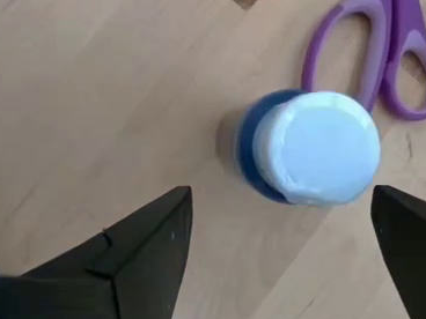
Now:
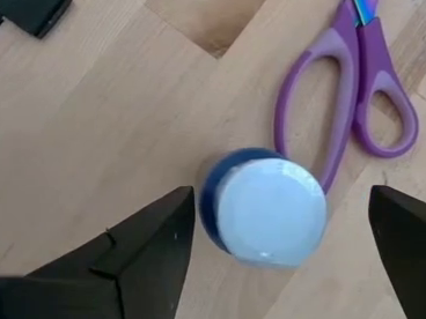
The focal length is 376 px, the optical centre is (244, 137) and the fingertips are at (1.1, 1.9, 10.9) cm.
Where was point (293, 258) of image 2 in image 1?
[342, 197]
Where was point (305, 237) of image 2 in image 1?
[357, 178]
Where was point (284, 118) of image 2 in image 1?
[312, 74]
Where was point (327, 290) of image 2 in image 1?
[345, 252]
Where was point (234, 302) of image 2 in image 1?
[252, 259]
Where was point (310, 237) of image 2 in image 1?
[362, 179]
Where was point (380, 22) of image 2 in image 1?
out of view
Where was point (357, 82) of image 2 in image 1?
[388, 40]
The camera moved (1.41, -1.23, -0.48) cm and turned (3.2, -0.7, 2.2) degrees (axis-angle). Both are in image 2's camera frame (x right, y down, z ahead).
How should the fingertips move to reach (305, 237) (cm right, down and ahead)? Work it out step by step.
In image 1: (357, 178)
Lens distortion: small
Without the rotation = (357, 178) rotated by (-3.2, 0.7, -2.2) degrees = (365, 195)
Parallax in x = 365 - 305 = 60 px
Pixels from centre = 365 - 244 = 121 px
Depth = (focal length * move right - pixels from centre * move ahead) / parallax = (376 * 1.41 - 121 * (-0.48)) / 60 = (530.16 - (-58.08)) / 60 = 588.24 / 60 = 9.8 cm
Right of the camera = (x - centre x) * depth / focal length = (305 - 244) * 9.8 / 376 = 1.6 cm
Down from the camera = (y - centre y) * depth / focal length = (237 - 137) * 9.8 / 376 = 2.6 cm
From the fingertips = (right, down, depth) - fingertips = (1.6, 2.6, 9.8) - (1.1, 1.9, 10.9) = (0.5, 0.7, -1.1) cm
Between the fingers? yes
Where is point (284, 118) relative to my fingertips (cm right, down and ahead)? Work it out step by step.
In image 1: (312, 74)
Lens distortion: small
Without the rotation = (312, 74) rotated by (-3.2, 0.7, -2.2) degrees = (314, 93)
Parallax in x = 314 - 284 = 30 px
Pixels from centre = 314 - 244 = 70 px
Depth = (focal length * move right - pixels from centre * move ahead) / parallax = (376 * 1.41 - 70 * (-0.48)) / 30 = (530.16 - (-33.6)) / 30 = 563.76 / 30 = 18.8 cm
Right of the camera = (x - centre x) * depth / focal length = (284 - 244) * 18.8 / 376 = 2.0 cm
Down from the camera = (y - centre y) * depth / focal length = (118 - 137) * 18.8 / 376 = -0.9 cm
From the fingertips = (right, down, depth) - fingertips = (2.0, -0.9, 18.8) - (1.1, 1.9, 10.9) = (0.9, -2.8, 7.9) cm
Between the fingers? no
